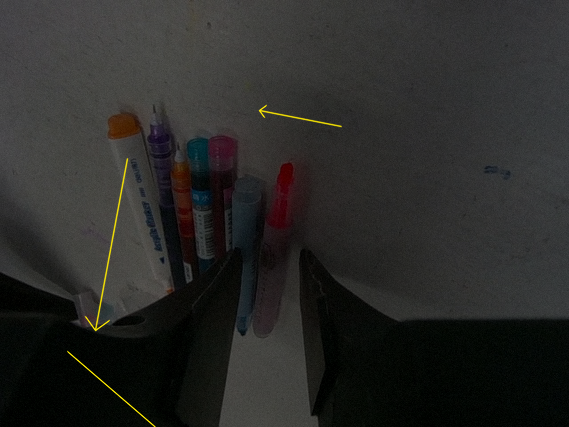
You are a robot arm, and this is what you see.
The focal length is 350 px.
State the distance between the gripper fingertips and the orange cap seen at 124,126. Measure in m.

Approx. 0.081 m

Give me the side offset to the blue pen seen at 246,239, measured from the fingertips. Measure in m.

Left: 0.010 m

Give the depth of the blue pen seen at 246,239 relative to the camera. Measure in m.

Approx. 0.146 m

